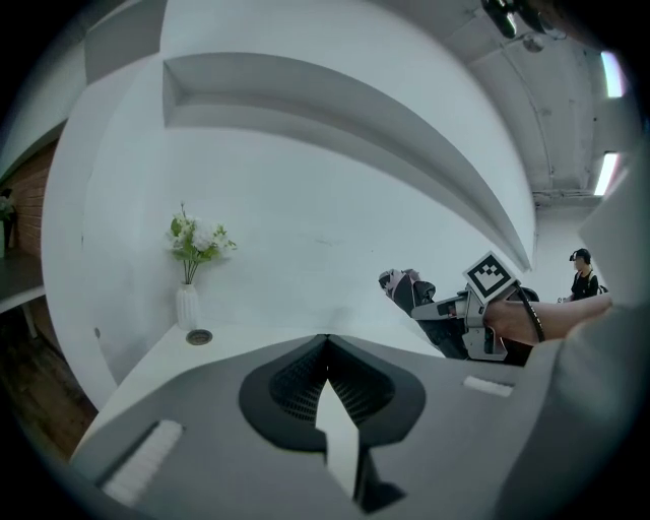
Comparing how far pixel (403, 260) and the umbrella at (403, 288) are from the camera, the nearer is the umbrella at (403, 288).
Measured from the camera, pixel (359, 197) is 46.1 centimetres away.
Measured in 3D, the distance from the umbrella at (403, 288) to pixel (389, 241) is 24.0 centimetres.
